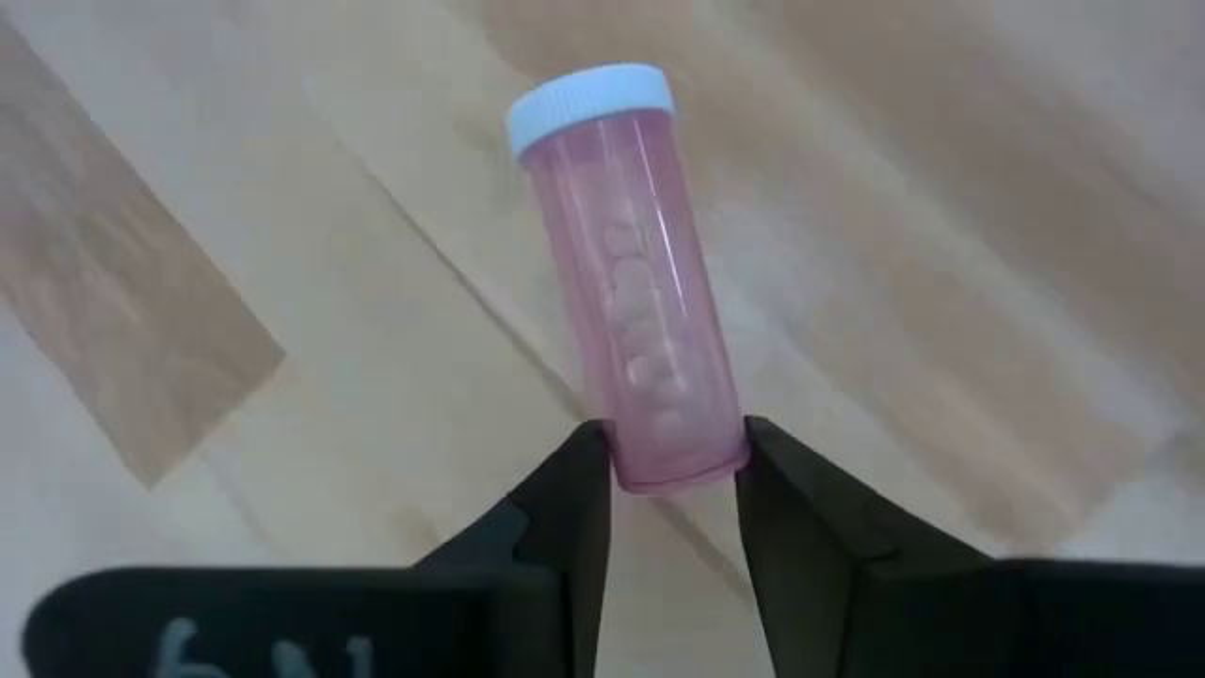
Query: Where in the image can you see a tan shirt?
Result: not in the image
Query: Where in the image can you see a pink bottle?
Result: (633,283)
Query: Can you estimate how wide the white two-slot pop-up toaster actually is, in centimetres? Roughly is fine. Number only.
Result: no white two-slot pop-up toaster visible
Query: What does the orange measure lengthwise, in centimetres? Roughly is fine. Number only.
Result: not in view
